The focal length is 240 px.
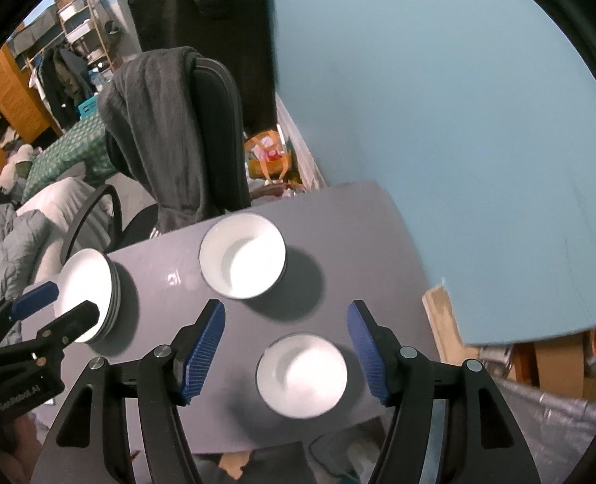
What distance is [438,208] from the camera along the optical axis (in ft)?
0.941

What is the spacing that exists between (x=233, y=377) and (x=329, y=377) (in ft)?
0.442

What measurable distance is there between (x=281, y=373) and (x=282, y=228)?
218mm

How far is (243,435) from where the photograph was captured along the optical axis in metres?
0.258

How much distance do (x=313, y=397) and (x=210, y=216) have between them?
45.0 cm

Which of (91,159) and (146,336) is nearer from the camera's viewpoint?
(146,336)

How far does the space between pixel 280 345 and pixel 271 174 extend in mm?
749

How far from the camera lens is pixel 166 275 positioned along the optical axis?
0.344 m

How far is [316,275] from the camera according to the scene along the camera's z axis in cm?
35.5

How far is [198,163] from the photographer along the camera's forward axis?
41.4cm

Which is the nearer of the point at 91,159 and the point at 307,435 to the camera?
the point at 307,435

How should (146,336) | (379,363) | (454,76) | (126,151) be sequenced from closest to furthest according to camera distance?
1. (379,363)
2. (454,76)
3. (146,336)
4. (126,151)

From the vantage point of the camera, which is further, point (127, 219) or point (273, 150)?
point (127, 219)

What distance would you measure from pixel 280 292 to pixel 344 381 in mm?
156

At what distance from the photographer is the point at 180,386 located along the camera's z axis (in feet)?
0.197

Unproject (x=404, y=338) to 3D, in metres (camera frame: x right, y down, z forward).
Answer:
(0.165, 0.147, 0.322)

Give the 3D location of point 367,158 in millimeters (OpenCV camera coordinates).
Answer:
(136, -161, 435)

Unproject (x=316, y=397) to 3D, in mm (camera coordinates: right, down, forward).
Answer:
(26, 200, 263)

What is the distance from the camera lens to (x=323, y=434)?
0.865ft

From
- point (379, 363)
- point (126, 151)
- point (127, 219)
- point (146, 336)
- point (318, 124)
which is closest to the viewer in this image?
point (379, 363)

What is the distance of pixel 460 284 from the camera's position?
279mm

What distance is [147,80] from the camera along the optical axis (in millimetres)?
286

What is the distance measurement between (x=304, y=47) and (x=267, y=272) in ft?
1.808
